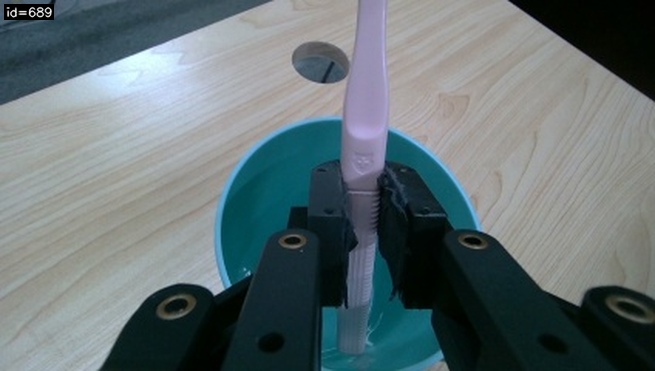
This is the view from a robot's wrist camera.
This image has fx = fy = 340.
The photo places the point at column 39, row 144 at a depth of 21 cm.
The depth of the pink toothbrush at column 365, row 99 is 10 cm.
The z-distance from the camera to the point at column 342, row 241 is 8 cm.
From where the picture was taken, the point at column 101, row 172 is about 21 cm away.
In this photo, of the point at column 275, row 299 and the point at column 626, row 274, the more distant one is the point at column 626, row 274.
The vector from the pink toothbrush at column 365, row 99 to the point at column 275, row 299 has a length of 6 cm.
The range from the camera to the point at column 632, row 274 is 24 cm.
